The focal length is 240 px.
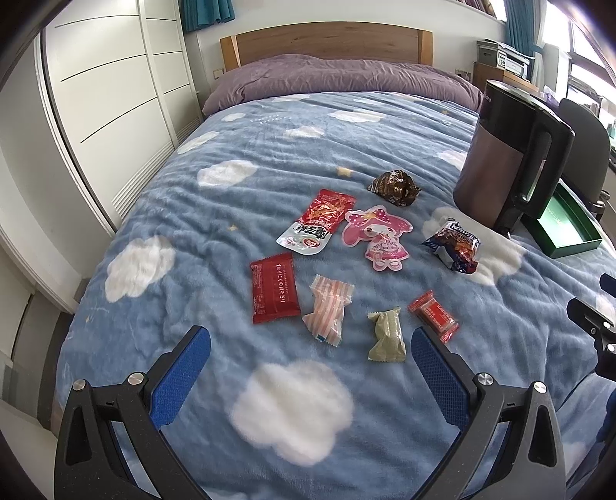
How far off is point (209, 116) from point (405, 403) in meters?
1.36

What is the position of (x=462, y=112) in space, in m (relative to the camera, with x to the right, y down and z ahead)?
(0.706, -0.676, 0.761)

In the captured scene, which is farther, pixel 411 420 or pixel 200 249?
pixel 200 249

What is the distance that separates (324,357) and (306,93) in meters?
1.18

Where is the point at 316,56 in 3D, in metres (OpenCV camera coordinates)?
(0.049, -1.419, 1.201)

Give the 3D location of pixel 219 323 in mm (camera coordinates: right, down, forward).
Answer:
(-105, 75, 256)

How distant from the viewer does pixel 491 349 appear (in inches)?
7.65

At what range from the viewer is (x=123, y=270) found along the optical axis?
1.096 feet

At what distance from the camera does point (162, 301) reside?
28.8 cm

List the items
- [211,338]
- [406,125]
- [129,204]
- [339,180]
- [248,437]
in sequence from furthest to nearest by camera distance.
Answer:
[129,204]
[406,125]
[339,180]
[211,338]
[248,437]

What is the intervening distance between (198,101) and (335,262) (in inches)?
74.60

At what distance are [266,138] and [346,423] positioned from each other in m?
0.64

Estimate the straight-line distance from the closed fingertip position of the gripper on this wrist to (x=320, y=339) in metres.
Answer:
0.12

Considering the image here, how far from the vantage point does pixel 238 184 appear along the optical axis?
0.43 metres

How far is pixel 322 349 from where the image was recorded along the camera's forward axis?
0.765 feet

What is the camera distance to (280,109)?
779 millimetres

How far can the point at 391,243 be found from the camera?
0.939 feet

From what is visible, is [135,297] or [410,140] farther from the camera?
[410,140]

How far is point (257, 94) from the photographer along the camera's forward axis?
96.8cm

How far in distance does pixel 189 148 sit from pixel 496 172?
0.84 metres

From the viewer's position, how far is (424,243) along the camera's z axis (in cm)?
27.6

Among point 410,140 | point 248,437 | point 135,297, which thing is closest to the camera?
point 248,437

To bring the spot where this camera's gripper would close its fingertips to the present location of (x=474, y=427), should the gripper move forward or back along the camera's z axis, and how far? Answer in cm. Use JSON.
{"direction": "back", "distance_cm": 8.8}

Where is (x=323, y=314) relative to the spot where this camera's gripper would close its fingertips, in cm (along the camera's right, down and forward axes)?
(1.5, 2.0, 10.3)

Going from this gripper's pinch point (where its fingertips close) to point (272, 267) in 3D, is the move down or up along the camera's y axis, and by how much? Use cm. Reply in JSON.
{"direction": "up", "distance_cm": 2.5}

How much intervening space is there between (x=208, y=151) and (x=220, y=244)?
0.41 meters

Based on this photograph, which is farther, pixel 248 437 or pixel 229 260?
pixel 229 260
